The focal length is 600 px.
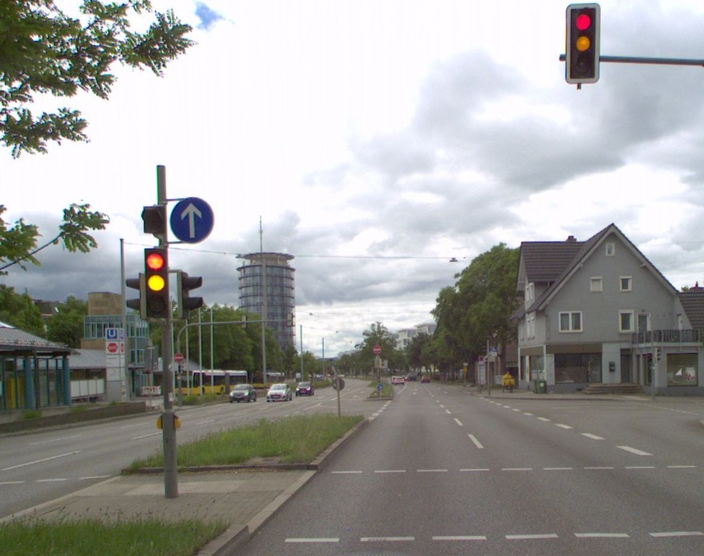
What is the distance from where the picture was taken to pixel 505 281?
193 feet

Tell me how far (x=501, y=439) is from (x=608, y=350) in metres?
31.5

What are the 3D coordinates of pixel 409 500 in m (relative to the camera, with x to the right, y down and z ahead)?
(0.74, 2.80, 7.34)

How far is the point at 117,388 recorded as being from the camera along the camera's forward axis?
1390 inches

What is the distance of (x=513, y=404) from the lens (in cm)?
3074

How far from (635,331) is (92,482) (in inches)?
1593

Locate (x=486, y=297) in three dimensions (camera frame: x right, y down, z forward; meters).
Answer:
(13.36, 1.95, 58.44)

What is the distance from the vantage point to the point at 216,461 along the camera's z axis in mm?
10205

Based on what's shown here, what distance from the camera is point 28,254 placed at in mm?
4156

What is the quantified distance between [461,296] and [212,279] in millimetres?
54192

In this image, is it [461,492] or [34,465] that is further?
[34,465]

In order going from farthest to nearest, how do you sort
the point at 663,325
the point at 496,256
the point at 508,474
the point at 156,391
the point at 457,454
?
the point at 156,391 → the point at 496,256 → the point at 663,325 → the point at 457,454 → the point at 508,474

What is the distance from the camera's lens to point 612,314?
42.0 metres

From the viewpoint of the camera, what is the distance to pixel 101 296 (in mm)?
70128

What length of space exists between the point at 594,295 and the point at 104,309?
52233 mm

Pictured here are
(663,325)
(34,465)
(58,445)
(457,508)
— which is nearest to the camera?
(457,508)

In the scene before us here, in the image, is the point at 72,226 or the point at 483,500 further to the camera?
the point at 483,500

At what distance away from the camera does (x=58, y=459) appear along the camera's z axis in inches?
521

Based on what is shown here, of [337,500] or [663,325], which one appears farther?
[663,325]

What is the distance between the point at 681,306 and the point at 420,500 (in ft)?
133

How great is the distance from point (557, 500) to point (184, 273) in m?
5.41

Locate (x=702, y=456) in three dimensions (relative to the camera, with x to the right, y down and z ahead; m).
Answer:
(6.53, 3.22, 10.27)

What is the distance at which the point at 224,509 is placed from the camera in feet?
22.1
